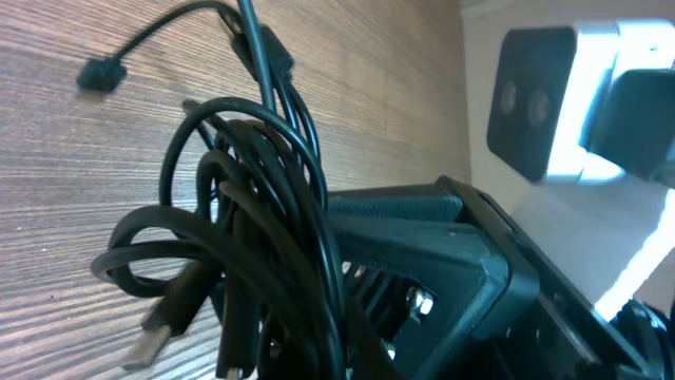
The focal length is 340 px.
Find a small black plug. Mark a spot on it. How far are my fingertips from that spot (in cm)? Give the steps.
Where the fingertips would meet: at (334, 312), depth: about 9.5 cm
Small black plug: at (103, 73), depth: about 20.0 cm
Forward = object depth - fingertip depth = 20.0 - 9.5 = 10.5 cm
Right of the fingertips: about -13.8 cm
Down from the fingertips: about -10.3 cm
Straight-line distance = sqrt(forward^2 + right^2 + down^2) = sqrt(10.5^2 + (-13.8)^2 + (-10.3)^2) = 20.2 cm
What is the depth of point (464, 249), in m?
0.09
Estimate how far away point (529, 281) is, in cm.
9.2
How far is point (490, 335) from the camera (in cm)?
9.8
